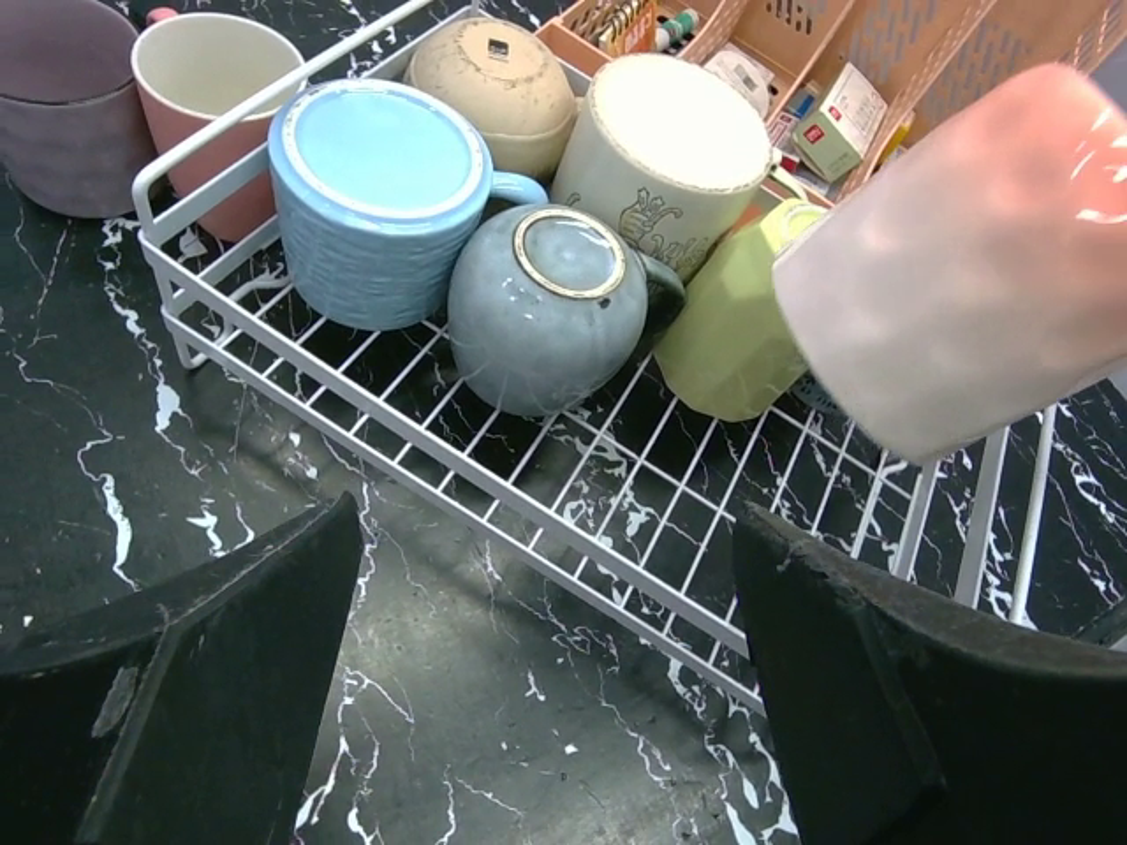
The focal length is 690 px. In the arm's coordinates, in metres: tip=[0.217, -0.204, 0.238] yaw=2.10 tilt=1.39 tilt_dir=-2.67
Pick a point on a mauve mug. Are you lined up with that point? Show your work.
Mauve mug: at (76, 141)
Spot straight below the gripper: (412, 678)
Gap right in the image ≈ -0.207 m
Gap up in the image ≈ 0.240 m
Image right, in the arm's axes = (cos(yaw), sin(yaw)) = (cos(2.10), sin(2.10)) = (-0.505, 0.863)
Image up, in the arm's axes = (-sin(yaw), cos(yaw)) = (-0.863, -0.505)
Move = gap right × image right + gap up × image up = -0.207 × (-0.505, 0.863) + 0.240 × (-0.863, -0.505) = (-0.103, -0.300) m
Target = tip + move = (0.217, -0.204) + (-0.103, -0.300) = (0.114, -0.504) m
Length of the move = √((-0.103)² + (-0.300)²) = 0.317 m
Lined up (within 0.02 m)? 0.317 ≥ 0.02, so no
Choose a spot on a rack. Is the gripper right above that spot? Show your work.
Rack: at (617, 493)
Spot straight below the gripper: (412, 678)
Gap right in the image ≈ 0.110 m
Gap up in the image ≈ 0.112 m
Image right, in the arm's axes = (cos(yaw), sin(yaw)) = (cos(2.10), sin(2.10)) = (-0.505, 0.863)
Image up, in the arm's axes = (-sin(yaw), cos(yaw)) = (-0.863, -0.505)
Move = gap right × image right + gap up × image up = 0.110 × (-0.505, 0.863) + 0.112 × (-0.863, -0.505) = (-0.152, 0.038) m
Target = tip + move = (0.217, -0.204) + (-0.152, 0.038) = (0.065, -0.166) m
Length of the move = √((-0.152)² + 0.038²) = 0.157 m
Lined up (within 0.02 m)? 0.157 ≥ 0.02, so no
